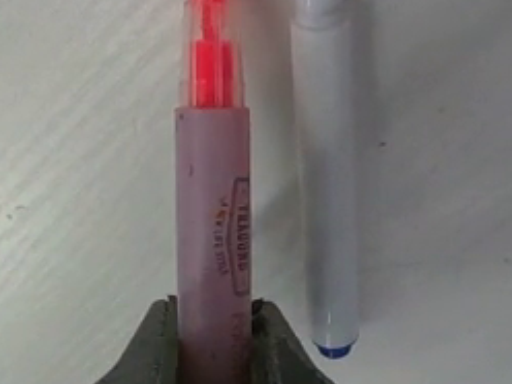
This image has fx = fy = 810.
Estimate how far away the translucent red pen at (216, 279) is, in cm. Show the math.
Actual size ≈ 1.0 cm
Edge pixels: (178, 280), (251, 279)
Size in the image = sqrt((251 - 178)^2 + (280 - 279)^2) = 73 px
Depth = focal length * actual size / size in the image = 810 * 1.0 / 73 = 11.1 cm
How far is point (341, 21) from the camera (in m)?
0.115
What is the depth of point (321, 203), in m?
0.136
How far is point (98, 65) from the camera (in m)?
0.130
